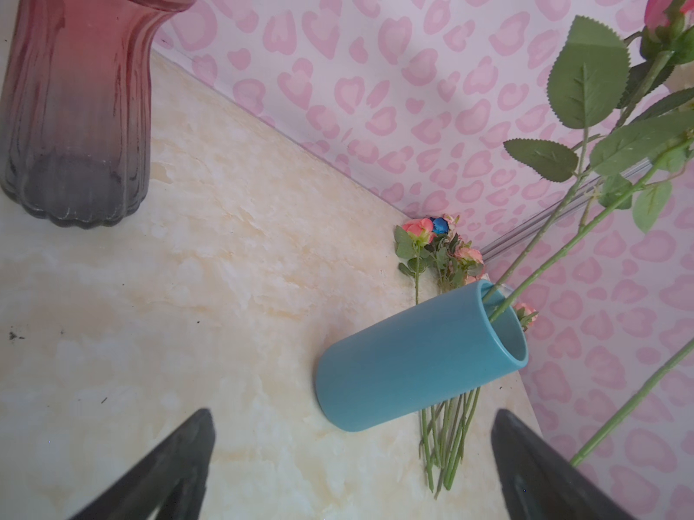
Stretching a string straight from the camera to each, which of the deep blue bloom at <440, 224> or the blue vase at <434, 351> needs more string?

the deep blue bloom

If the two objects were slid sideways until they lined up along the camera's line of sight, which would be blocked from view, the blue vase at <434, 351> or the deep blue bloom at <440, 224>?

the deep blue bloom

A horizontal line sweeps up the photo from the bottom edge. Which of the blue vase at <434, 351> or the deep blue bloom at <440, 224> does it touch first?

the blue vase

